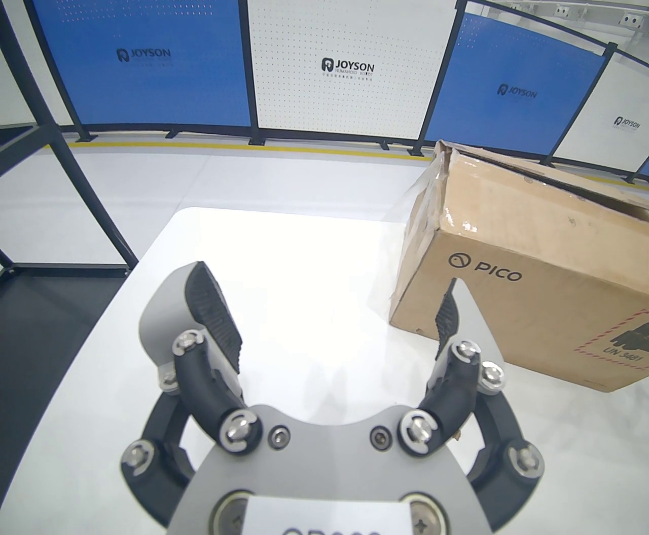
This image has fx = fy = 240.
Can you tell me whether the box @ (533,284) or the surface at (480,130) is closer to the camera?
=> The box @ (533,284) sits closer.
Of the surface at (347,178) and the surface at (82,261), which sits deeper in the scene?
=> the surface at (347,178)
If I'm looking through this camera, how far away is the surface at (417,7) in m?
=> 1.56 m.
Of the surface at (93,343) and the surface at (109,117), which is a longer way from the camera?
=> The more distant is the surface at (109,117).
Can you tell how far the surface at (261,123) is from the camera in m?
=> It's about 2.02 m away.
